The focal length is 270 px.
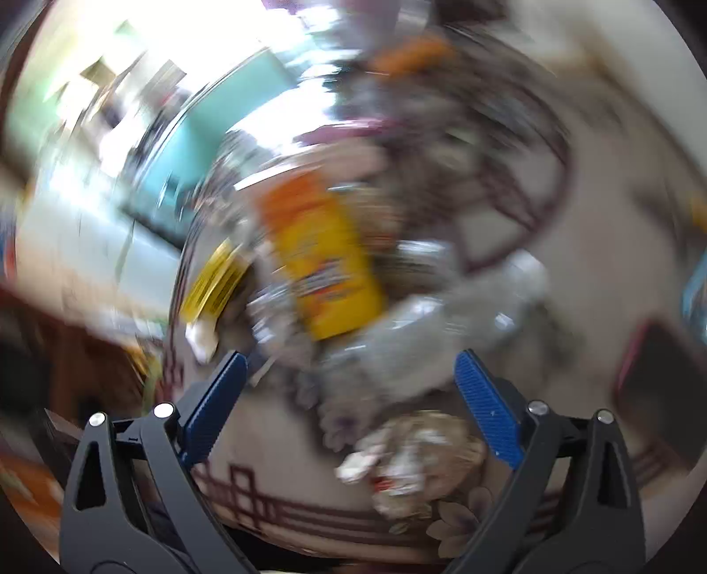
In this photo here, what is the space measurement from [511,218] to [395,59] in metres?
0.38

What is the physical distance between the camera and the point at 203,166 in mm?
2214

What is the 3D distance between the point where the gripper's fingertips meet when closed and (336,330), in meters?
0.07

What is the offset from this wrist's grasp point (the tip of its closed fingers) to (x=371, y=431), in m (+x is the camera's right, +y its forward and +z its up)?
(0.014, 0.060, -0.085)

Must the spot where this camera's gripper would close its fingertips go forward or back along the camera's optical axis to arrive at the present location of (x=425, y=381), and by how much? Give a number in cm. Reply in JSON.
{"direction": "forward", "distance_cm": 5.1}

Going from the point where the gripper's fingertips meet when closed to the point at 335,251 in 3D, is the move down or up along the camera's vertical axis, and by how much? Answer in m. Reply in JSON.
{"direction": "up", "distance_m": 0.055}

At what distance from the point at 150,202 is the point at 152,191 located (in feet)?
1.11

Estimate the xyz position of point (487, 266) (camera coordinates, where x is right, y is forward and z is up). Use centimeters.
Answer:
(11.0, 20.1, 0.8)

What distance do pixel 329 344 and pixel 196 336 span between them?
0.20m

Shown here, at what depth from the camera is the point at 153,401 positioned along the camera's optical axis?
0.50 m

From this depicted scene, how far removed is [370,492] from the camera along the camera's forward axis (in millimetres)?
166

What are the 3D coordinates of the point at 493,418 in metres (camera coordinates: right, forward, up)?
(0.048, 0.073, -0.048)

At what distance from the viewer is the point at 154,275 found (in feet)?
4.93

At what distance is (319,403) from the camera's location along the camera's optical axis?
8.60 inches

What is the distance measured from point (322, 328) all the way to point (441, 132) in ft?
0.86

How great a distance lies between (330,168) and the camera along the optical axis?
0.933ft

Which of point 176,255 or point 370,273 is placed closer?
point 370,273

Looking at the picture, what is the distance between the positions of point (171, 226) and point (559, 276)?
7.060 feet

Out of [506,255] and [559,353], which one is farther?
[506,255]

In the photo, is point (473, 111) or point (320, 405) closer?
point (320, 405)

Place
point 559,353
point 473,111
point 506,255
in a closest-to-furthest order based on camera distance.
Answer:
point 559,353 → point 506,255 → point 473,111

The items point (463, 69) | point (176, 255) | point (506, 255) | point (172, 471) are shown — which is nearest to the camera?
point (172, 471)

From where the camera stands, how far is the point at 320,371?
0.759 ft

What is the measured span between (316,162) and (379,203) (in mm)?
99

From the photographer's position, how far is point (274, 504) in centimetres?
19.0

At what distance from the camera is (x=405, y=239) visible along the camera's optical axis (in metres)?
0.24

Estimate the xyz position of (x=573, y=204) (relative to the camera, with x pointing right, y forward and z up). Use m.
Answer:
(0.201, 0.179, 0.066)
